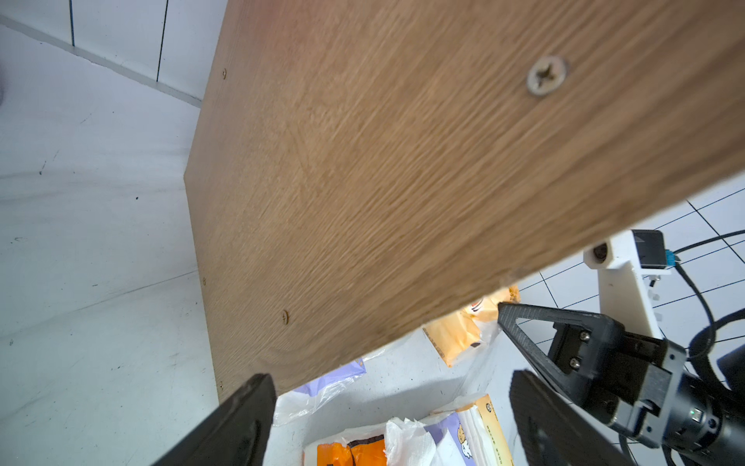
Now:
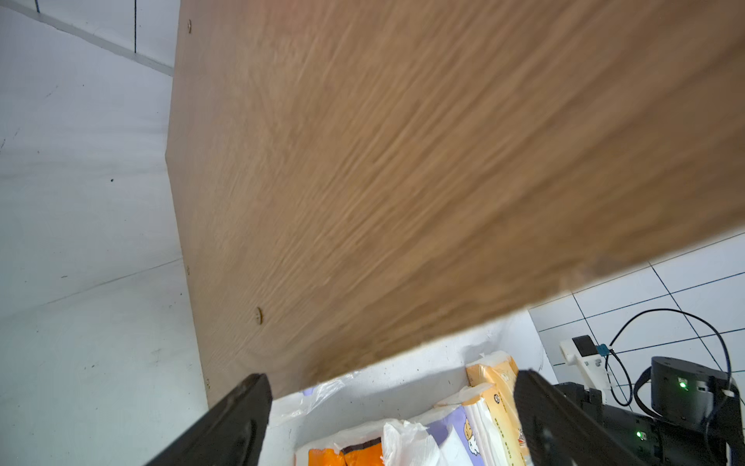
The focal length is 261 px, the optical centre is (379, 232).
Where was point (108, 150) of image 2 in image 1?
[130, 169]
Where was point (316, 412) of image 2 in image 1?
[314, 418]
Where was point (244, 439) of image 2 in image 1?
on the gripper
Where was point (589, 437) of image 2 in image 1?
on the gripper
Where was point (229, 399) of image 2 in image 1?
on the gripper
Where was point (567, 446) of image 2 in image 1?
on the gripper
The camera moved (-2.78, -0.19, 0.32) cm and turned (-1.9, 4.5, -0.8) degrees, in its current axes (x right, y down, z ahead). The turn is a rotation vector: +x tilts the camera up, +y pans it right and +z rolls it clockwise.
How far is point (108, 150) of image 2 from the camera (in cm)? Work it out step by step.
Same point in image 1: (130, 169)
Lens distortion: small
Corrected for the turn = (130, 169) rotated by (1.9, -4.5, 0.8) degrees = (86, 150)
Parallax in x = 86 - 108 = -22 px
Pixels from centre = 86 - 379 = -293 px
Depth = (focal length * move right - pixels from centre * move ahead) / parallax = (261 * (-2.78) - (-293) * 0.32) / (-22) = (-725.58 - (-93.76)) / (-22) = -631.82 / (-22) = 28.7 cm
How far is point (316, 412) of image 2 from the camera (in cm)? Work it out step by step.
Same point in image 1: (314, 418)
Lens distortion: small, but non-square pixels can throw off triangulation
Estimated depth: about 27.9 cm
